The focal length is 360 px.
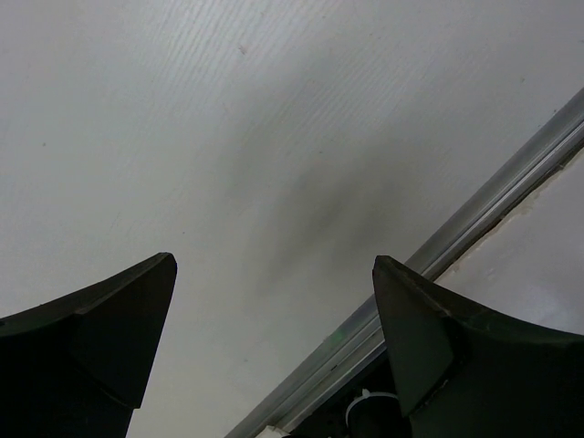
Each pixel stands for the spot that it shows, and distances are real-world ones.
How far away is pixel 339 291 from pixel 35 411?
0.268m

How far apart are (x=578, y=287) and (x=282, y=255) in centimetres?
24.9

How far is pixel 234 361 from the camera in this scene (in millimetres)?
363

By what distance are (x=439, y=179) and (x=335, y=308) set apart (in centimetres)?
14.4

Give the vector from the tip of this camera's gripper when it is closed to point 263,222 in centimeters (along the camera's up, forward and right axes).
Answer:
(1.7, 14.4, -1.2)

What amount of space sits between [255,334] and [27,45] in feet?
0.958

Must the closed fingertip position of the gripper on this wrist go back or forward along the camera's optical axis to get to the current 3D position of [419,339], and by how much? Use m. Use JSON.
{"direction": "back", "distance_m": 0.051}

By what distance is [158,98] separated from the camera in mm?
256

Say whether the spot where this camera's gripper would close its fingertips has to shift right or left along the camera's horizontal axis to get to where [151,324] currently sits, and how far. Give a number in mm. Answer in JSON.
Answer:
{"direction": "left", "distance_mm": 42}

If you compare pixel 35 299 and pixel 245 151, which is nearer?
pixel 245 151

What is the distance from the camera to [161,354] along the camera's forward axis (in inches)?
14.37

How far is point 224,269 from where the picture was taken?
1.035 feet

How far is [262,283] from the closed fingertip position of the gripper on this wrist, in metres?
0.175

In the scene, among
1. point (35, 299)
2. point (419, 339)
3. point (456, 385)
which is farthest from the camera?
point (35, 299)

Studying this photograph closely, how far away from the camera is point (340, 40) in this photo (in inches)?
9.22

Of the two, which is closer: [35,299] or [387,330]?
[387,330]

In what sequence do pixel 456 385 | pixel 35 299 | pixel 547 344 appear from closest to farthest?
pixel 547 344 < pixel 456 385 < pixel 35 299

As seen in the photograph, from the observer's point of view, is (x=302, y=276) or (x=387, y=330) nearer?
(x=387, y=330)

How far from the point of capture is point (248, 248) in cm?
30.5

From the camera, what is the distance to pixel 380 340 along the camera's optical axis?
34.1 centimetres

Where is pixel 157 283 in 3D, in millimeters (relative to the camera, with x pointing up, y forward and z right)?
(-22, 132, -47)

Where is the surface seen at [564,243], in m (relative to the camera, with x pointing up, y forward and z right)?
(-0.016, 0.279, 0.220)

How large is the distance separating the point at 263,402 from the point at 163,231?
222 mm

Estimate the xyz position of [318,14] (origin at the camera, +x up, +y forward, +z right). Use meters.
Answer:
(0.134, 0.228, 0.022)

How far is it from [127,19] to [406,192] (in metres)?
0.231

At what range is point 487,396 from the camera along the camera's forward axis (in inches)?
2.58

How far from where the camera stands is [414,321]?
0.335 feet
